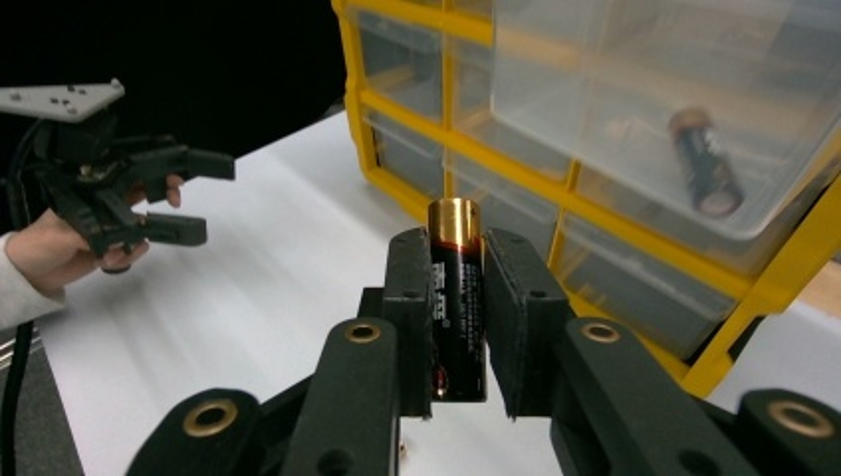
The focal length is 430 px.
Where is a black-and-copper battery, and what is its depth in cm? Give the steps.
Position in the image: (711, 179)
Endpoints: (679, 111), (725, 214)
Span in the image = √((725 - 679)² + (214 - 111)²) = 113 px
True span ≈ 3.6 cm
Distance = focal length × true span / span in the image = 430 × 3.6 / 113 = 13.7 cm
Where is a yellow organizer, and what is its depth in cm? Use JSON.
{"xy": [629, 254], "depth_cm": 27.9}
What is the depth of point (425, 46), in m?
0.327
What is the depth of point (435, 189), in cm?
43.9
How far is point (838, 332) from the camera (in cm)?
34.1
